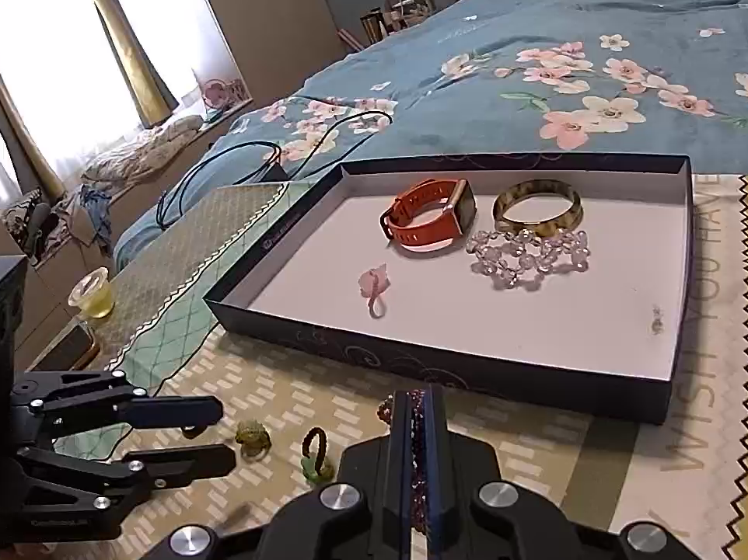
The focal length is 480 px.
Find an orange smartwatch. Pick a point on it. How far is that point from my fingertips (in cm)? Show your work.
Where the fingertips would meet: pixel (416, 418), depth ≈ 12.9 cm
Orange smartwatch: pixel (455, 217), depth ≈ 31.8 cm
Ahead = object depth − fingertip depth = 31.8 − 12.9 = 18.9 cm
Right of the fingertips ≈ 2.7 cm
Down from the fingertips ≈ -8.3 cm
Distance = √(ahead² + right² + down²) = √(18.9² + 2.7² + (-8.3)²) = 20.8 cm
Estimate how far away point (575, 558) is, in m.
0.06
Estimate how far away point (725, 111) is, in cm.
52.5
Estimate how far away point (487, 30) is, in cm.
96.7
